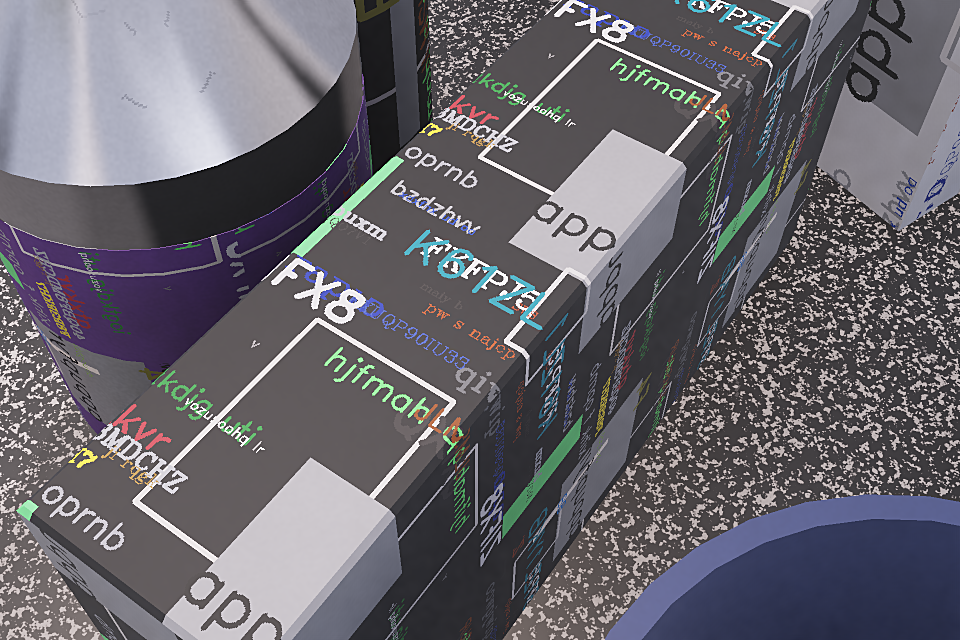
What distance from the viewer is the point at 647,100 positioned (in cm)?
17.2

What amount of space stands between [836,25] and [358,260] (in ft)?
0.342

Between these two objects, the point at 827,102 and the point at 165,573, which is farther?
the point at 827,102

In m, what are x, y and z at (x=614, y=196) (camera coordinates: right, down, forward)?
(0.019, -0.017, 0.160)

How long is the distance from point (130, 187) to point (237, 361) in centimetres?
3.2

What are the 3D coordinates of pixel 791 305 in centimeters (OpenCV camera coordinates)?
(7.2, -0.3, 26.2)

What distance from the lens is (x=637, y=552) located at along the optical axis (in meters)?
0.225

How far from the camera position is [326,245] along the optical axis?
0.505 ft

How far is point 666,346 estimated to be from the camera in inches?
8.31

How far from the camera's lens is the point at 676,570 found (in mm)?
120

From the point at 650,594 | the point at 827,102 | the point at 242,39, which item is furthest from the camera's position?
the point at 827,102

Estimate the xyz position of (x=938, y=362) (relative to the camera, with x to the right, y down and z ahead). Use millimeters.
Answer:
(102, 9, 253)

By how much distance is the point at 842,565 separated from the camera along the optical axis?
0.425 feet

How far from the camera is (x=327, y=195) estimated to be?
0.588 feet

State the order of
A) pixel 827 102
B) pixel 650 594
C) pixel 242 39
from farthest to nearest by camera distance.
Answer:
1. pixel 827 102
2. pixel 242 39
3. pixel 650 594

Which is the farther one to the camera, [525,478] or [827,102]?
[827,102]

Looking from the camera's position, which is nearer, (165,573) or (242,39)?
(165,573)

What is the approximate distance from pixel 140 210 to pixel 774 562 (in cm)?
9.7

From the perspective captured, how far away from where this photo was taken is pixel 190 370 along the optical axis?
141 mm

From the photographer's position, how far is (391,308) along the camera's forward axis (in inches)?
5.81

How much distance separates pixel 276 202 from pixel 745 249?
0.342 ft

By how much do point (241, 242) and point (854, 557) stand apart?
0.319ft

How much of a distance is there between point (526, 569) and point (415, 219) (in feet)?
0.247
